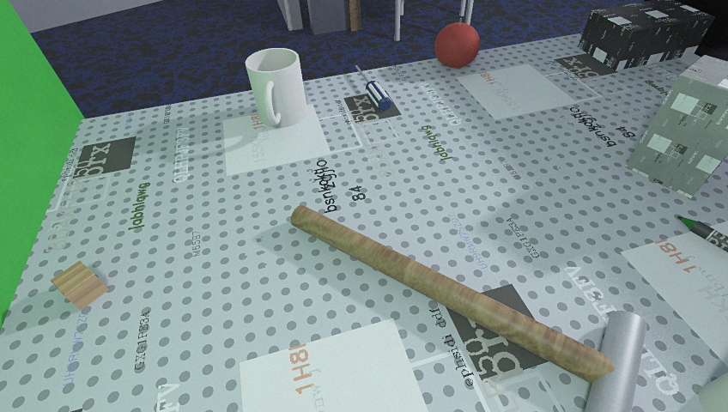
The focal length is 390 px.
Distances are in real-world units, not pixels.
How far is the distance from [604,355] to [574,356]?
0.91 inches

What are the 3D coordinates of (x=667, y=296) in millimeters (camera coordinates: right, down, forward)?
(279, 83, 357)

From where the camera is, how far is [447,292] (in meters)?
0.342

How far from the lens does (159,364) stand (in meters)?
0.330

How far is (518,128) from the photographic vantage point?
0.544 m

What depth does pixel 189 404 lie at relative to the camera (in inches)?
12.07

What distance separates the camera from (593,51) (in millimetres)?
676

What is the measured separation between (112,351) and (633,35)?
2.605ft

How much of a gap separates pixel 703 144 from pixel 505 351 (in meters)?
0.310

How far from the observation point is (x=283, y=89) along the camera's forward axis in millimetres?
524

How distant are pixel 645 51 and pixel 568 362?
22.94 inches

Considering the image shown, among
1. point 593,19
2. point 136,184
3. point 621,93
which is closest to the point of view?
point 136,184

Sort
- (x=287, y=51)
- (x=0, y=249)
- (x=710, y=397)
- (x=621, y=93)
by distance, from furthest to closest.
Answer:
(x=621, y=93), (x=287, y=51), (x=0, y=249), (x=710, y=397)

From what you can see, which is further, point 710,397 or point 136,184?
point 136,184

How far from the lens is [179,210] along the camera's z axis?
1.493ft

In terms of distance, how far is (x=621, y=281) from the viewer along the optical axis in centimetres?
37.0

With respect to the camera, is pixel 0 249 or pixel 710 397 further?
pixel 0 249

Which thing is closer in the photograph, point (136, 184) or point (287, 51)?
point (136, 184)

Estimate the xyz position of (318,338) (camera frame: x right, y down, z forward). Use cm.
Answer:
(-4.0, 11.6, 34.1)

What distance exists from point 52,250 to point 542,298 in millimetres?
507

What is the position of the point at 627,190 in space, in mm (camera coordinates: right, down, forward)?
(308, -19, 453)

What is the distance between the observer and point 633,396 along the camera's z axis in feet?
0.922

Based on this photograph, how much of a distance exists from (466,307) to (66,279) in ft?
1.197
